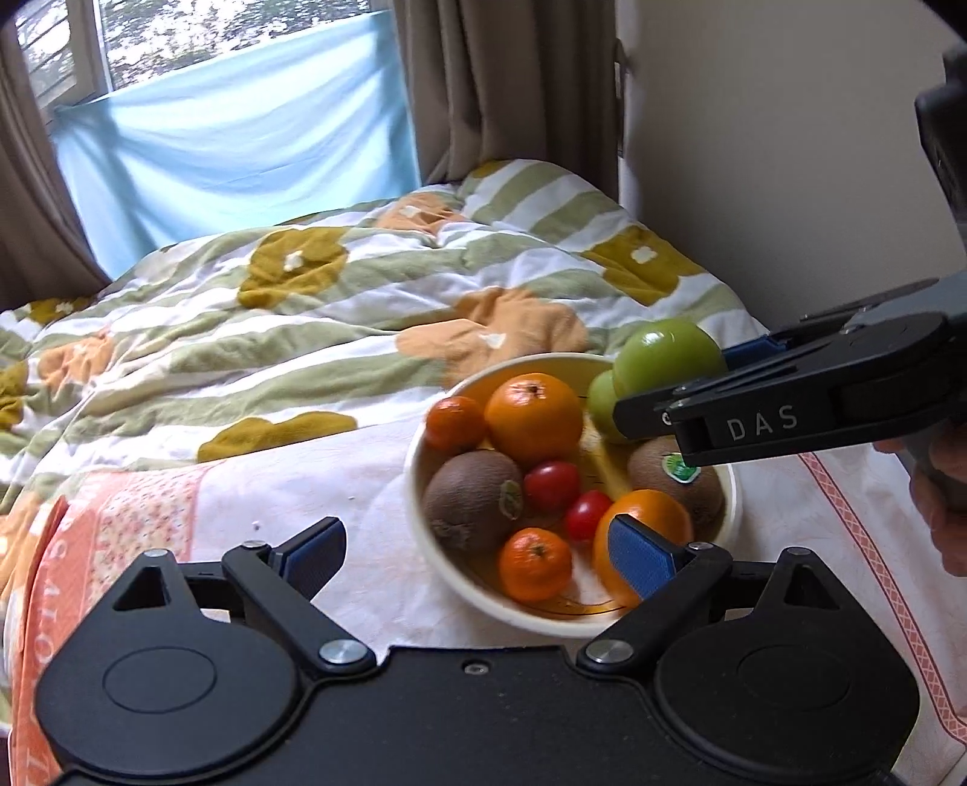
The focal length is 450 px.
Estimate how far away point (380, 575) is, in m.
0.253
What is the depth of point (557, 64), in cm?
96.7
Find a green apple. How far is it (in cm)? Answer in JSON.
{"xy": [599, 413], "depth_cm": 28.1}
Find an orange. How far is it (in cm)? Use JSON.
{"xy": [535, 418], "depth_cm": 26.4}
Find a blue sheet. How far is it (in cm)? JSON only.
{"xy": [290, 126], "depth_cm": 108.1}
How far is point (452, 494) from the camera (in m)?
0.234
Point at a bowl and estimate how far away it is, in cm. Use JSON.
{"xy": [582, 609], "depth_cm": 22.0}
